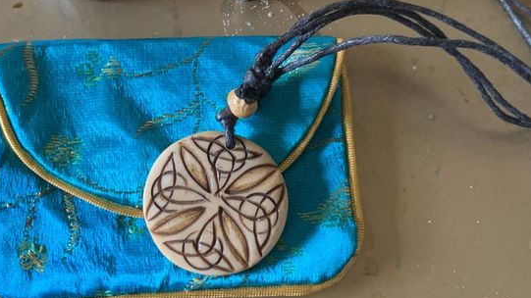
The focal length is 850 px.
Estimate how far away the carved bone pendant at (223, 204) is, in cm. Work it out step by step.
Endpoints: (142, 204), (288, 204)
Real size: about 3.3 cm
Size in pixels = 288 - 142 = 146 px
Depth = focal length * real size / size in pixels = 850 * 3.3 / 146 = 19.2 cm
